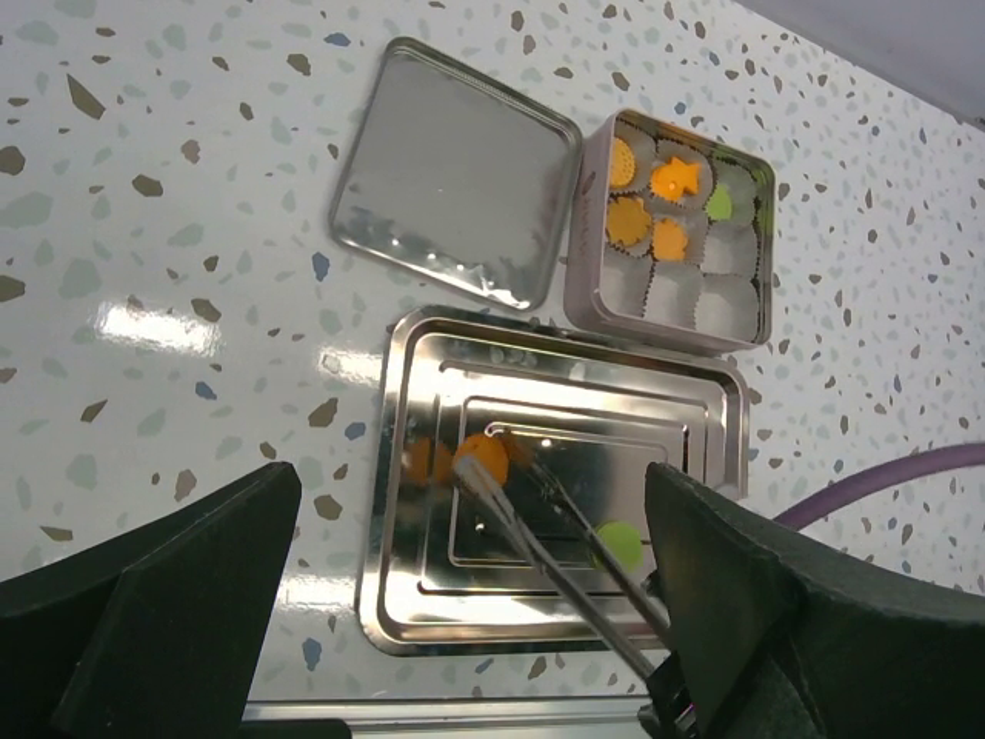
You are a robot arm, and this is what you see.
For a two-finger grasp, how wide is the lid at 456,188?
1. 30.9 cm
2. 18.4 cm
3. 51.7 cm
2
